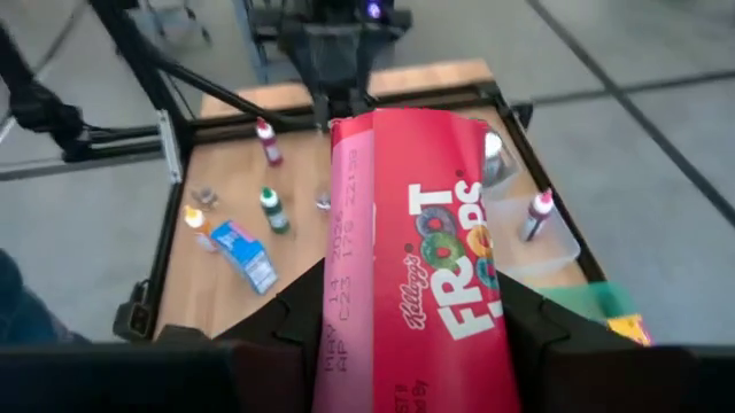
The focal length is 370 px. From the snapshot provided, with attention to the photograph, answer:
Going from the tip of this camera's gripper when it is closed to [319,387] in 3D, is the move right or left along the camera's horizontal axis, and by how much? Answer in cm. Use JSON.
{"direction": "left", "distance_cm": 1.9}

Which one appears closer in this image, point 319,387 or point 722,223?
point 319,387

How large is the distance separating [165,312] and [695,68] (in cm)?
303.5

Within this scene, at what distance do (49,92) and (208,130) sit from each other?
1.019 feet

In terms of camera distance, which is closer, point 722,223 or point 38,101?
point 38,101

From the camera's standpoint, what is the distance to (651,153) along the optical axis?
1.873 metres

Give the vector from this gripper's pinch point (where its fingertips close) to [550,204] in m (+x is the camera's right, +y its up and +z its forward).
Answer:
(0.280, 0.017, 0.477)

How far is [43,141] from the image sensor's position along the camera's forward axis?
2.188 m

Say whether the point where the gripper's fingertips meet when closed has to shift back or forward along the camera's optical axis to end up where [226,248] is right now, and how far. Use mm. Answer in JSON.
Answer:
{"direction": "forward", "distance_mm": 436}

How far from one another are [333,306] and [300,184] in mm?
719

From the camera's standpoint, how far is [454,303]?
0.211ft

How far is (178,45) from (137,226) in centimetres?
162.7

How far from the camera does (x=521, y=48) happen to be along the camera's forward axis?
8.151 feet

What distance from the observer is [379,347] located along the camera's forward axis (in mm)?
62

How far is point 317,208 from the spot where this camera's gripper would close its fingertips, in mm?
633

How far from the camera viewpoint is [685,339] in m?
1.335

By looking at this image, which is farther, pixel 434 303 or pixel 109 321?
pixel 109 321

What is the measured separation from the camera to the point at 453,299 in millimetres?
64

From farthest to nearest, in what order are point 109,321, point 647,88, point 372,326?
point 647,88
point 109,321
point 372,326

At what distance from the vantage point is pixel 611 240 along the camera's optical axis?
5.216ft

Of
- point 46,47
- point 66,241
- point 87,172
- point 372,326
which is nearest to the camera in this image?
point 372,326

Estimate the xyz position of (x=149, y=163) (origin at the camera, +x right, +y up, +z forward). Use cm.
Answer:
(-117.9, 22.0, 202.2)

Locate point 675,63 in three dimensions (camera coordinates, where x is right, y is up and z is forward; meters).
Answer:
(1.928, 0.872, 2.301)

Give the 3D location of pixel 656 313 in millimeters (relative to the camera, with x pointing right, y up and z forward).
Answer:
(1095, -416, 1394)

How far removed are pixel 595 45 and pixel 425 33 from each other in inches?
44.66

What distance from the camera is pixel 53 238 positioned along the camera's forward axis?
1.763 meters

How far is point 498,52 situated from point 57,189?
273.0cm
